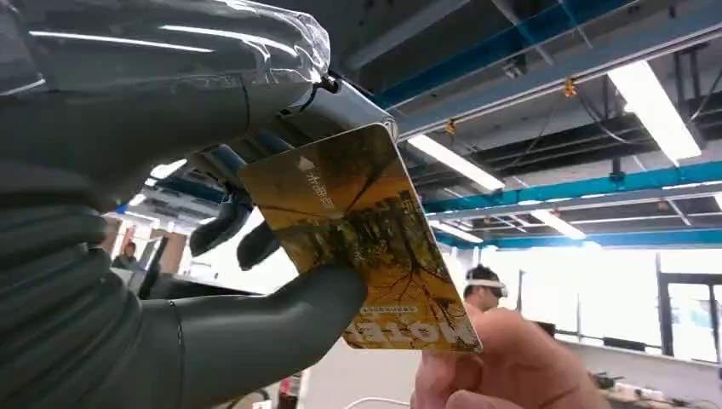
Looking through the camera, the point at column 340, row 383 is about 41 centimeters away.
